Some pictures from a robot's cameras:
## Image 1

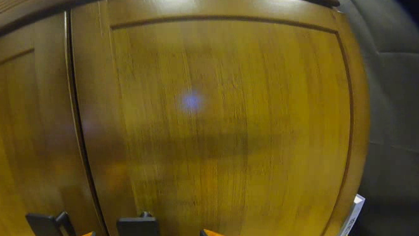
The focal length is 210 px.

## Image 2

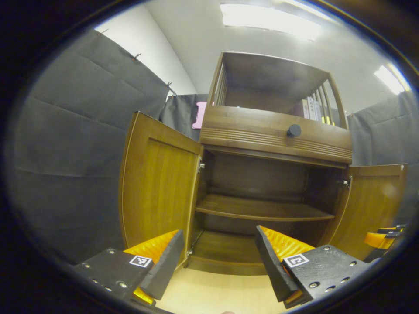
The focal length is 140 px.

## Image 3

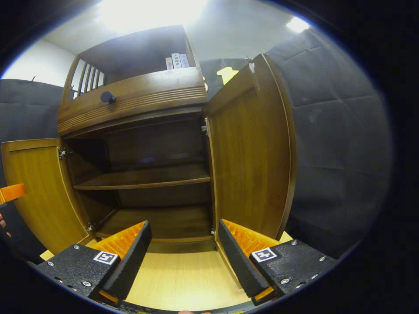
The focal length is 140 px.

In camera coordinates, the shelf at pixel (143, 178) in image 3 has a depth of 44 centimetres.
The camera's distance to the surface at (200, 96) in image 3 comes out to 35 centimetres.
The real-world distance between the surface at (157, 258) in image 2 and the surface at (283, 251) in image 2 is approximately 9 centimetres.
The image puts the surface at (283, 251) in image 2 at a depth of 7 centimetres.
